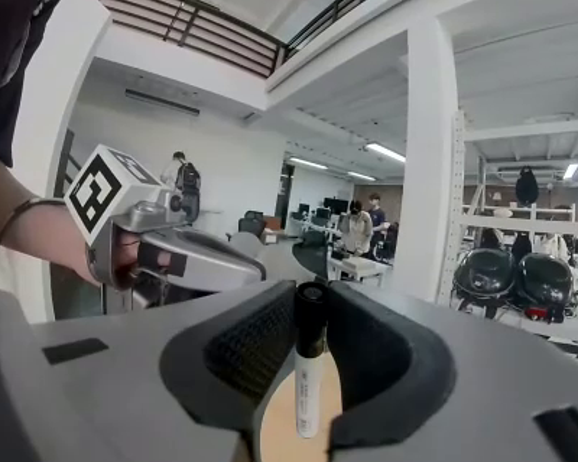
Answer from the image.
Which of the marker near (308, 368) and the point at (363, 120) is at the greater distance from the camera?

point at (363, 120)

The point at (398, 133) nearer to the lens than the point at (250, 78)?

no

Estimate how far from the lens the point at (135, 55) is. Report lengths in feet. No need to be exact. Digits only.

6

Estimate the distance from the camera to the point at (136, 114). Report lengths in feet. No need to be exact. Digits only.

10

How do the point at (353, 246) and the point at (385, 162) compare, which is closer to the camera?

point at (353, 246)

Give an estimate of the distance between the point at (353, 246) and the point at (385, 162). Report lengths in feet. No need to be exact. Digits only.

9

